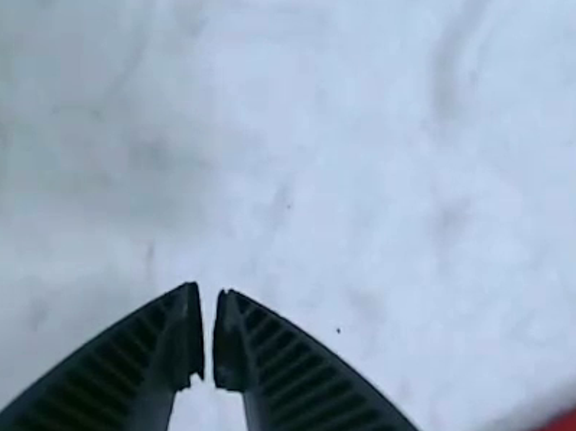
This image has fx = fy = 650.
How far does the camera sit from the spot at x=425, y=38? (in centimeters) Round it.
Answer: Along the camera's viewing axis, the spot at x=425, y=38 is 14 cm out.
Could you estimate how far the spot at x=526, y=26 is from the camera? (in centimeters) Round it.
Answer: In camera coordinates, the spot at x=526, y=26 has a depth of 14 cm.
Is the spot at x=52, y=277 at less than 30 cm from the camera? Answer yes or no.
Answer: yes
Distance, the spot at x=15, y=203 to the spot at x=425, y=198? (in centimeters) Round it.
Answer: The spot at x=15, y=203 and the spot at x=425, y=198 sit about 9 cm from each other.
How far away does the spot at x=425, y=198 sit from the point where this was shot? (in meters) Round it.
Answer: The spot at x=425, y=198 sits 0.15 m from the camera.
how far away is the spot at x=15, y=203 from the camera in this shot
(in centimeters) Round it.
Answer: The camera sees the spot at x=15, y=203 at a depth of 14 cm.
